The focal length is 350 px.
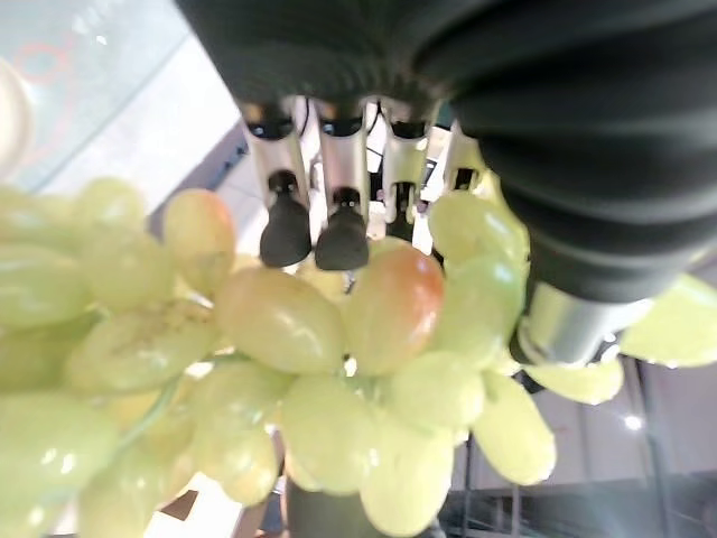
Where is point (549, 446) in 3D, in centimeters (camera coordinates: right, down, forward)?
(5.5, 4.7, 10.5)

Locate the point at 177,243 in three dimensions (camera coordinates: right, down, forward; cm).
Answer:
(-5.2, -1.3, 9.7)

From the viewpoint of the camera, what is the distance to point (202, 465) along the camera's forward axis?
85 millimetres

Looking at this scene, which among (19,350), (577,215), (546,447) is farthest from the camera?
(546,447)

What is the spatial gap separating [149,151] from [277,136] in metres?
1.16

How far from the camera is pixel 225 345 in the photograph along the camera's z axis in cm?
8.9

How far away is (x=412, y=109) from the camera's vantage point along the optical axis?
8.4 centimetres

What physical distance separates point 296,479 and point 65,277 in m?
0.08

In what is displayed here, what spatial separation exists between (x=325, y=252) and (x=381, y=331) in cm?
2.4

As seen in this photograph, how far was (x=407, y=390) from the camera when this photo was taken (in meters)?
0.09

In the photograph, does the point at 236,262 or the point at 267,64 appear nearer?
the point at 267,64

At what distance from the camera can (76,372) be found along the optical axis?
81mm

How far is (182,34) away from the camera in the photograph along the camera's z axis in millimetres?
886

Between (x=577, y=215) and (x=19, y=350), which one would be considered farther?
(x=19, y=350)

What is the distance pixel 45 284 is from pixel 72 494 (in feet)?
0.15

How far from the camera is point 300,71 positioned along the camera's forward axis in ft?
0.23

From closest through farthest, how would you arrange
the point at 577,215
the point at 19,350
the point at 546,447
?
the point at 577,215
the point at 19,350
the point at 546,447

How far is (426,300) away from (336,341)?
0.03 m

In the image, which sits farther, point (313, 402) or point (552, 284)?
point (313, 402)

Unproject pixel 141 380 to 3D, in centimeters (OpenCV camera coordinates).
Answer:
(-5.1, 2.1, 8.1)

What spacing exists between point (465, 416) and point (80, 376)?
0.293ft

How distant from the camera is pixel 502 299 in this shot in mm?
88

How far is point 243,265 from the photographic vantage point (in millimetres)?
98
